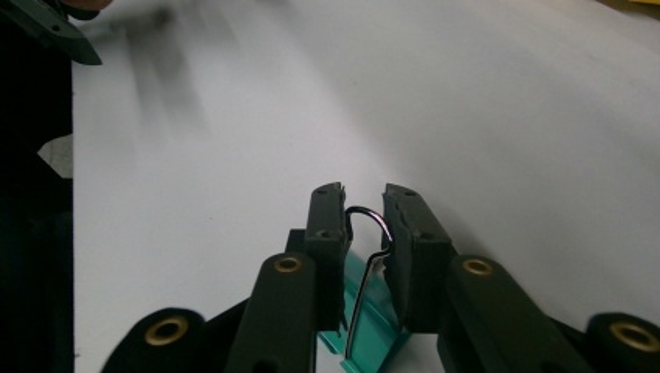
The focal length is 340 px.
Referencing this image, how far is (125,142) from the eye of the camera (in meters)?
0.21

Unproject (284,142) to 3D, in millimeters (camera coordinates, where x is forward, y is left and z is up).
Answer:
(172, 23, 22)

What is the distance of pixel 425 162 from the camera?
14.3 cm

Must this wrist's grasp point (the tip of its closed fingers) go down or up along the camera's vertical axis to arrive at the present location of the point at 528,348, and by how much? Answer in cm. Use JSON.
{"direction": "down", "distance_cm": 1.6}

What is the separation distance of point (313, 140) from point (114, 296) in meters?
0.12

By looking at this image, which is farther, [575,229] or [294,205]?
[294,205]

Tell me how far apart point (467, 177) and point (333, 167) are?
0.06 metres

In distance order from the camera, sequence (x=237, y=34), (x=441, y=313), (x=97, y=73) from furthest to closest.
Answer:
(x=97, y=73)
(x=237, y=34)
(x=441, y=313)

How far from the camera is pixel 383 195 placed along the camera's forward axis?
10.7 centimetres

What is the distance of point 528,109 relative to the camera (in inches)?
5.55

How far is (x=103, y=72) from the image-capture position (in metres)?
0.26

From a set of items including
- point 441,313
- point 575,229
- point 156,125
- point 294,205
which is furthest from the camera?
point 156,125

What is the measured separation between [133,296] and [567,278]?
173 mm

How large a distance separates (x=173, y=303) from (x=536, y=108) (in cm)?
17.5

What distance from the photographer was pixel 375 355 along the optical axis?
93mm

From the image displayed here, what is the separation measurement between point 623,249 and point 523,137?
0.05 meters

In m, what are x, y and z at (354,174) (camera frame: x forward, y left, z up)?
(0.150, -0.011, 0.005)

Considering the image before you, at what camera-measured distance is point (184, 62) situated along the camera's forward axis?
23.6 centimetres

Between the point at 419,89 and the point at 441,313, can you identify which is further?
the point at 419,89

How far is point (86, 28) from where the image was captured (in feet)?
1.02

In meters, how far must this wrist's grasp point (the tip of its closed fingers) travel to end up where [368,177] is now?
0.04

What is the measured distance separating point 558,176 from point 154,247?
0.18m

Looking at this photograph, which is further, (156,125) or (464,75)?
(156,125)

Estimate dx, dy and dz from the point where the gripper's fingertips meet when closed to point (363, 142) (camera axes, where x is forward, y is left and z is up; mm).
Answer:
(45, -7, 27)

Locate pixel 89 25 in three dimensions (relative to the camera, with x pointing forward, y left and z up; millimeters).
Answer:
(313, 224, 150)

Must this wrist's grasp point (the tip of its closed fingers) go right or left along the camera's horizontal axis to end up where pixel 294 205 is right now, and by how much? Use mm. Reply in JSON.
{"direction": "left", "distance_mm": 24}

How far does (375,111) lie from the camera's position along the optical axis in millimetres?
164
